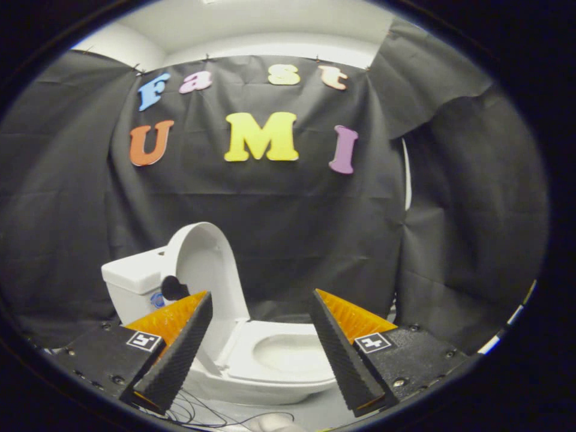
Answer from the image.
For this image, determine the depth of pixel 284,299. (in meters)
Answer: 1.17
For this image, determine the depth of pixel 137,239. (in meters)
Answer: 0.94
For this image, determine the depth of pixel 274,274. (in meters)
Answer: 1.13
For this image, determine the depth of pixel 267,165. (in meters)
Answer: 1.00
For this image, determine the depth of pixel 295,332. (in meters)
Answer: 0.56
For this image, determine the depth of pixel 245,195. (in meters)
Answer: 1.02
